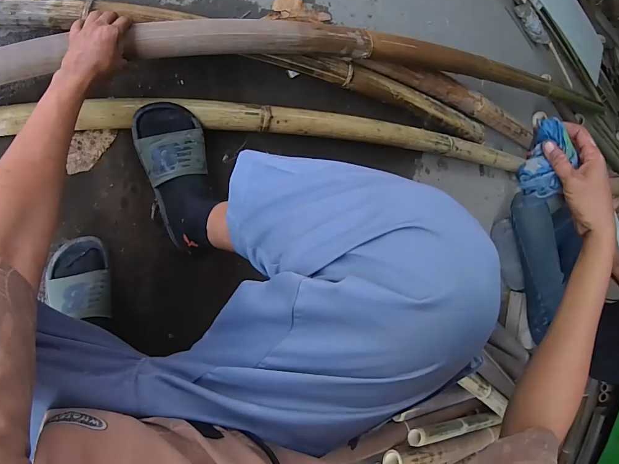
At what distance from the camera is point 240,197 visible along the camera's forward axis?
1.395ft

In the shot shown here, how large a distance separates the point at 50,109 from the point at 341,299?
0.351 meters

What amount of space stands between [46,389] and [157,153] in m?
0.414

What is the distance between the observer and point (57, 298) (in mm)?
509

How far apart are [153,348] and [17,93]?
0.548 meters

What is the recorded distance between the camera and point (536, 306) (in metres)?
1.146

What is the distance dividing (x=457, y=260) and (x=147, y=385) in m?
0.309

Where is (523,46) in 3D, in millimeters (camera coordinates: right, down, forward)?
(1077, -929, 1485)

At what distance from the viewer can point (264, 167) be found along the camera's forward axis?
405 mm

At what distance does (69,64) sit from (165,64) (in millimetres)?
279

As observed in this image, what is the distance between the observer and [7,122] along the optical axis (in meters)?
0.438

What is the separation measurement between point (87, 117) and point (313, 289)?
506 mm

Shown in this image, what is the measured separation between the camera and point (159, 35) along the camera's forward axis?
0.515 metres

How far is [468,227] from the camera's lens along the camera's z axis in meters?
0.252

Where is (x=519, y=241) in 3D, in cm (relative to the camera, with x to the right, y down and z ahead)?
(71.4, 1.4, 114.2)

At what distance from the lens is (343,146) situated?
84.4 centimetres

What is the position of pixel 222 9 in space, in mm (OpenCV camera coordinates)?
(-169, -486, 699)

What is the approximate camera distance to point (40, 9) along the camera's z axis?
0.452 meters
